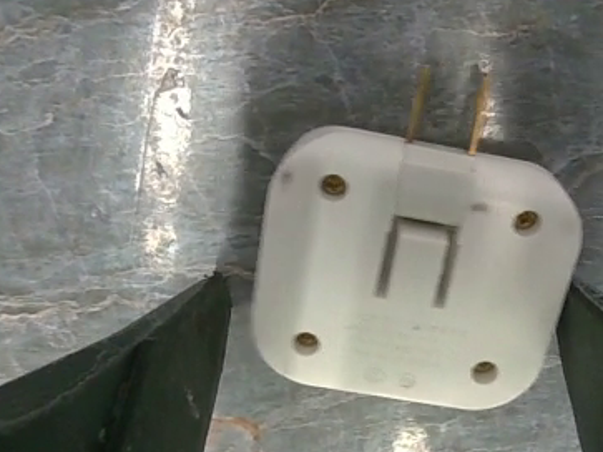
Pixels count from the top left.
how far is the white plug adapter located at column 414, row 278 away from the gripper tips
About 0.016 metres.
